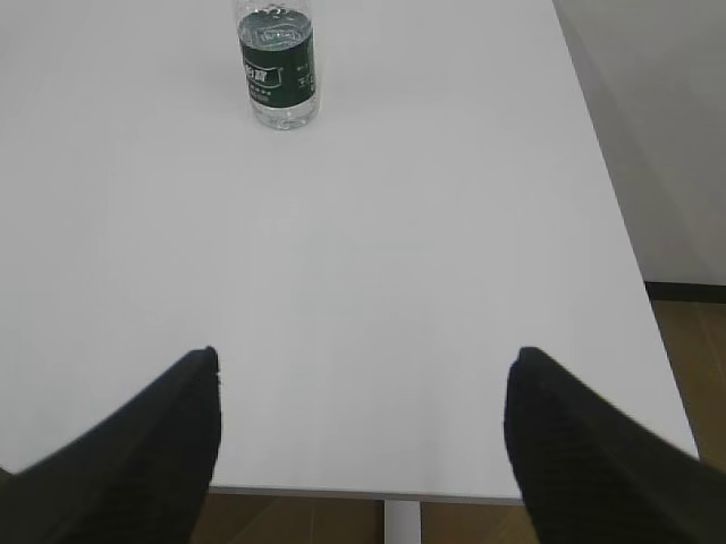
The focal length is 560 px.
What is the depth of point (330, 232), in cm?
42.2
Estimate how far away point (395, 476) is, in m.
0.316
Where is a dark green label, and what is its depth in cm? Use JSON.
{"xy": [280, 76], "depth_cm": 43.8}
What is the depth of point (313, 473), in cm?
31.6
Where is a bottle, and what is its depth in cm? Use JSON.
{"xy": [276, 31], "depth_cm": 41.4}
